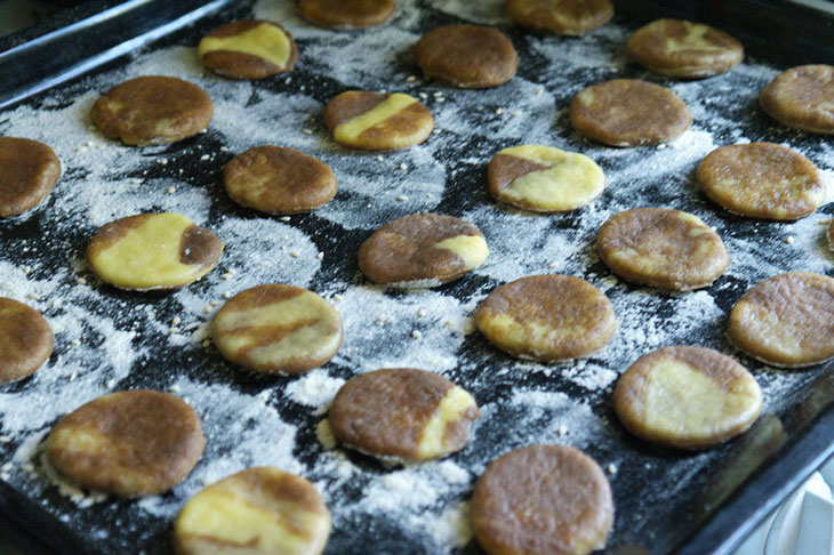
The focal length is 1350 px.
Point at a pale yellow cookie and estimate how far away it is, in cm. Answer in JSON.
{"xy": [687, 397], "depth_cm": 45.1}
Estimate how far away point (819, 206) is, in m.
0.545
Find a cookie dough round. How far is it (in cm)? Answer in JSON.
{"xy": [127, 443], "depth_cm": 43.8}
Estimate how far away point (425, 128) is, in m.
0.586
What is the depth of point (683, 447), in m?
0.442
